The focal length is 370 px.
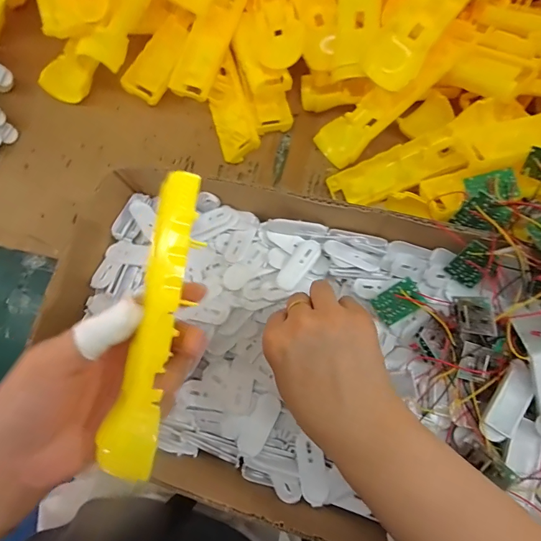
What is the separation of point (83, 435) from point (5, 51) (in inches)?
19.09

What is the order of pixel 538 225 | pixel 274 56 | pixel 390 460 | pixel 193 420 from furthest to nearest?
1. pixel 274 56
2. pixel 193 420
3. pixel 538 225
4. pixel 390 460

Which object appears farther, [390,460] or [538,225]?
[538,225]

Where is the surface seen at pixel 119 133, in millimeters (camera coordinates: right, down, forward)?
(-170, -154, 414)

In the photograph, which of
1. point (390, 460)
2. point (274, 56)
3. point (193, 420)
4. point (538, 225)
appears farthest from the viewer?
point (274, 56)

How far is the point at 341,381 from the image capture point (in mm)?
222

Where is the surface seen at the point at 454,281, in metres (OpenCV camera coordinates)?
(0.147, 0.009, 0.295)

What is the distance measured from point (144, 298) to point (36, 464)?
0.104 m

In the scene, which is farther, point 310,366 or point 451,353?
point 451,353

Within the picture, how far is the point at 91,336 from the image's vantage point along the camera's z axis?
0.633 ft

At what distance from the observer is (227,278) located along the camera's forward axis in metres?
0.317

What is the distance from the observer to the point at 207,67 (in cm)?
38.9

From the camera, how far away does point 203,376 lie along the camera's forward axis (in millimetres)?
308

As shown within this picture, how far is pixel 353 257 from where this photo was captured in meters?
0.309

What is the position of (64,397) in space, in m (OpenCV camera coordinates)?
(-0.108, 0.066, 0.194)

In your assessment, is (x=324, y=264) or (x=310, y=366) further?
(x=324, y=264)

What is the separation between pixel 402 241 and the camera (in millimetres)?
307

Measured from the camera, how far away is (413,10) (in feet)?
1.082

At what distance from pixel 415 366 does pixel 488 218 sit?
0.397 ft

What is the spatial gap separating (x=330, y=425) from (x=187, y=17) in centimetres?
45.1

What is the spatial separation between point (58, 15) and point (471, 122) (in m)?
0.448

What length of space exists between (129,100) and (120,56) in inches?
1.82

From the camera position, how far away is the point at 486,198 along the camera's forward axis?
263mm
